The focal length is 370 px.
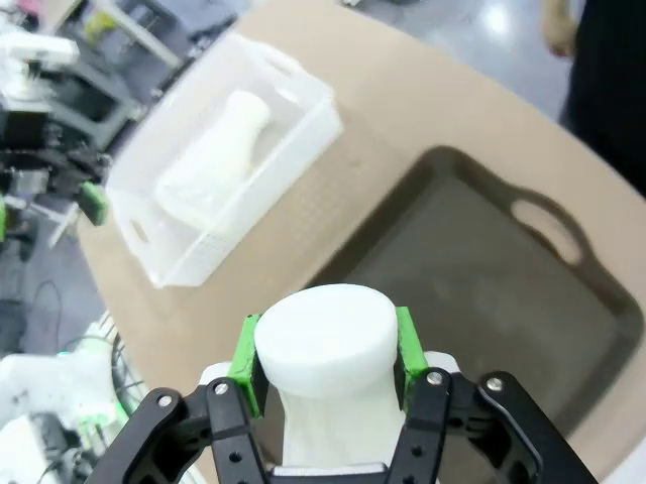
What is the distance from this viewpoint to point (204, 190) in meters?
0.388

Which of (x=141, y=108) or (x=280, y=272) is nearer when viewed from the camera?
(x=280, y=272)

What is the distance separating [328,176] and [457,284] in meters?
0.186

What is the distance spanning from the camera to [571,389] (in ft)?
0.891

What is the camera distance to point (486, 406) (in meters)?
0.090

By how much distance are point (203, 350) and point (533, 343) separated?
368mm

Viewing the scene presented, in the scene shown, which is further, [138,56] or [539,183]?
[138,56]

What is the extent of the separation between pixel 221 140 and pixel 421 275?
0.872ft

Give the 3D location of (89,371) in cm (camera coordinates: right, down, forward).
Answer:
(-46.6, 24.0, 59.5)

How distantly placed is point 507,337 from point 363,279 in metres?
0.154

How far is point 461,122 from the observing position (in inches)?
14.48

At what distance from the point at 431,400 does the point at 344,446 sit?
5.2 centimetres

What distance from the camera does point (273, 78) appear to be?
46.6 centimetres

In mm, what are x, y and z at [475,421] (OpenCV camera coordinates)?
(45, 51, 94)

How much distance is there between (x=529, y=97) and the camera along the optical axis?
118.2 cm

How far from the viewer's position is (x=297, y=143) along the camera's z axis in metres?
0.372

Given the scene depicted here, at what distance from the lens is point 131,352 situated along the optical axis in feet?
1.524

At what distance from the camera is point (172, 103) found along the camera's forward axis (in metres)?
0.440

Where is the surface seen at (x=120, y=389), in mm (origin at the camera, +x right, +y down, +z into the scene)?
(-400, 274, 608)

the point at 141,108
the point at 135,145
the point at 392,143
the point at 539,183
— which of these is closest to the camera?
the point at 539,183

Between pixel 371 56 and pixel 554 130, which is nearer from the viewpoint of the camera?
pixel 554 130

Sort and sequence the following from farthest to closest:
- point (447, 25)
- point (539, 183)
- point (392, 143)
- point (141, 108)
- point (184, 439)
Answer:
1. point (141, 108)
2. point (447, 25)
3. point (392, 143)
4. point (539, 183)
5. point (184, 439)

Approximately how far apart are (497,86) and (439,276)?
0.768ft
